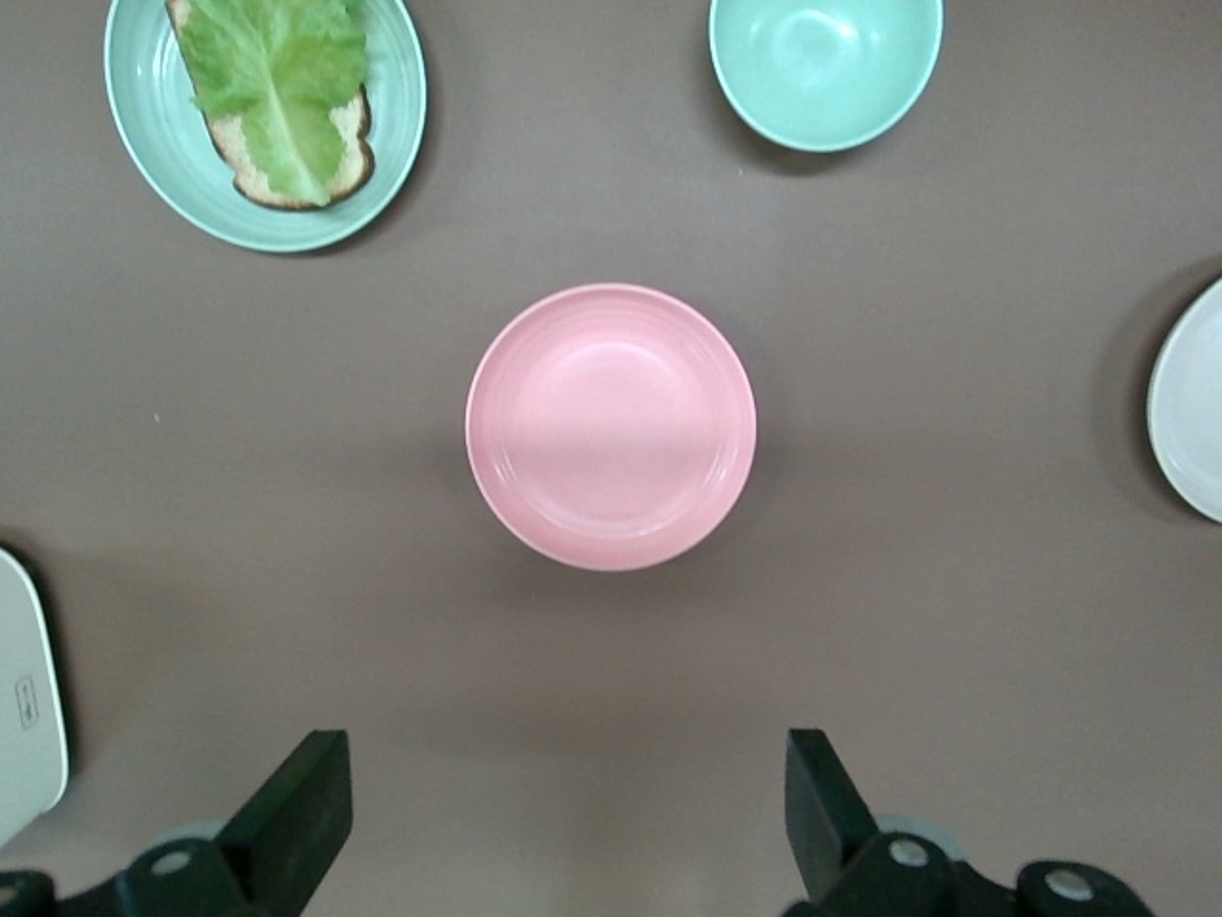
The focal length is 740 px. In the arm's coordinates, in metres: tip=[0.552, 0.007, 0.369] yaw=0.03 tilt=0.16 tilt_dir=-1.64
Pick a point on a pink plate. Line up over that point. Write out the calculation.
Pink plate: at (608, 405)
Where the gripper would land: (610, 424)
Gap right in the image ≈ -0.001 m
Gap up in the image ≈ 0.013 m
Image right, in the arm's axes = (cos(yaw), sin(yaw)) = (cos(0.03), sin(0.03)) = (1.000, 0.030)
Image up, in the arm's axes = (-sin(yaw), cos(yaw)) = (-0.030, 1.000)
Move = gap right · image right + gap up · image up = -0.001 · (1.000, 0.030) + 0.013 · (-0.030, 1.000) = (-0.001, 0.013) m
New position = tip + move = (0.552, 0.007) + (-0.001, 0.013) = (0.551, 0.020) m
Distance to move = √((-0.001)² + 0.013²) = 0.013 m
Lined up before moving (within 0.02 m)? 0.013 < 0.02, so yes
